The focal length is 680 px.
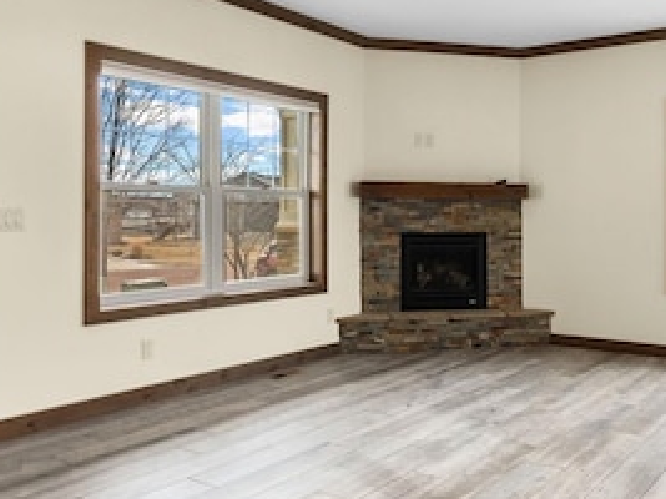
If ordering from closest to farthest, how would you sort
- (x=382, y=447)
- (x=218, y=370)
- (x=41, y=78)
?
(x=382, y=447), (x=41, y=78), (x=218, y=370)

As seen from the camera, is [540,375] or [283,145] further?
[283,145]

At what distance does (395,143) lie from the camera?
20.1 ft

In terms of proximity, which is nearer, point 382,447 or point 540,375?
point 382,447

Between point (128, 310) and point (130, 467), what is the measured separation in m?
1.31

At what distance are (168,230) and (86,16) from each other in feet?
4.66

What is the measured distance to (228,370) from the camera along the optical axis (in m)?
5.13

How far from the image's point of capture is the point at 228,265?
5342 mm

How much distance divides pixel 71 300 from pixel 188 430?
1023 millimetres

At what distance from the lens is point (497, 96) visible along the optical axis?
6.15m

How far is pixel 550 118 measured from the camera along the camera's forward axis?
5.92 metres

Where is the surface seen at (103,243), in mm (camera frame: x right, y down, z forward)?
(-1359, -40, 4667)

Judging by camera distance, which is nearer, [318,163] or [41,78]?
[41,78]

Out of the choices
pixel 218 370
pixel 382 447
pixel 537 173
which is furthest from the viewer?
pixel 537 173

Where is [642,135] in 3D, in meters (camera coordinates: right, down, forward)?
(2.62, -0.97, 5.31)

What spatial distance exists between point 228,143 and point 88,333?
1.68 meters

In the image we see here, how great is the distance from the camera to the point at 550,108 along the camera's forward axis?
5921 millimetres

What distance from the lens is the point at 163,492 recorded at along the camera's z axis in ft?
10.4

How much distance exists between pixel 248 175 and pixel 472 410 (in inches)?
101

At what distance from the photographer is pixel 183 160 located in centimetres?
505

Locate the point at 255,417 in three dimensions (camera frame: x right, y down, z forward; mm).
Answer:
(-407, 990, 4187)

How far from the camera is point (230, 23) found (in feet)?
16.7

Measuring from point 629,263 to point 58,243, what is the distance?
4187 mm
